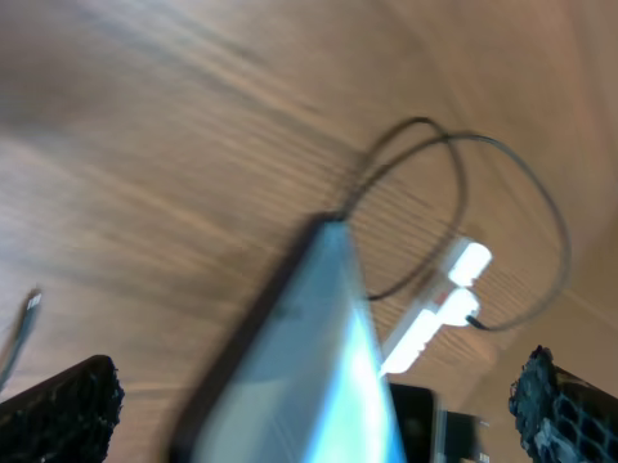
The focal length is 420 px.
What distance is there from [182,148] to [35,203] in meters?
0.10

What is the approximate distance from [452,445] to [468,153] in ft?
1.08

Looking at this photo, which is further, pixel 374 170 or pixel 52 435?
pixel 374 170

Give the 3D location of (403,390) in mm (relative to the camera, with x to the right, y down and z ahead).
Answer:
(54, 90, 234)

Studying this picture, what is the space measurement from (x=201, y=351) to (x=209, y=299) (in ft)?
0.20

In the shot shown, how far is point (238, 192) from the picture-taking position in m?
0.34

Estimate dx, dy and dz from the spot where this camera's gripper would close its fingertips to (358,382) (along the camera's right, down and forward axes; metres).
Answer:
(0.012, 0.011, 0.028)

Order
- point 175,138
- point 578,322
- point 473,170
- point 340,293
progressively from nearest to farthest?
1. point 340,293
2. point 175,138
3. point 473,170
4. point 578,322

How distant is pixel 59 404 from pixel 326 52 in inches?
11.71

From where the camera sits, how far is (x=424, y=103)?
1.283ft

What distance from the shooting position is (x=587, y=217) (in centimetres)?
72.3

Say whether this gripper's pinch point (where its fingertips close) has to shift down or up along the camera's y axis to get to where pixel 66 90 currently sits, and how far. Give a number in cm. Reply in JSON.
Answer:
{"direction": "up", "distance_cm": 11.5}

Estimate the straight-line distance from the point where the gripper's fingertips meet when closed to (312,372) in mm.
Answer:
4

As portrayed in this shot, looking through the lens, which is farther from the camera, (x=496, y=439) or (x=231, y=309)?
(x=496, y=439)

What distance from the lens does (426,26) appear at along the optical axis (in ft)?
1.15

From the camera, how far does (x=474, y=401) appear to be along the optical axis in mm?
827

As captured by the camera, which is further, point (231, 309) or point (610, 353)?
point (610, 353)

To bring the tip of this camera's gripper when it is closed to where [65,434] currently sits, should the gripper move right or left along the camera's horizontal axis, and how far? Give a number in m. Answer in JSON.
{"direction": "left", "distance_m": 0.048}

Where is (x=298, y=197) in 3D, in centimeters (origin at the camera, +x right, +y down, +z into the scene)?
(-0.9, -3.0, 36.9)

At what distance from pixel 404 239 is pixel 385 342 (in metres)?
0.16

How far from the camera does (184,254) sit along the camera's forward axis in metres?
0.34

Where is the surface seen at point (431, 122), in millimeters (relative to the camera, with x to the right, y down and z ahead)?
(122, -108, 408)

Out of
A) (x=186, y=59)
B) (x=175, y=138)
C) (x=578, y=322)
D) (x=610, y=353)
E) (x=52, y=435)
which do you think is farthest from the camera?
(x=578, y=322)

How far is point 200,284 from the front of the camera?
0.36 metres

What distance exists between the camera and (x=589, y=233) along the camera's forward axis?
2.478 feet

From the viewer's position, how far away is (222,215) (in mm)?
338

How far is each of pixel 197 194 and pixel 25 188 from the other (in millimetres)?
107
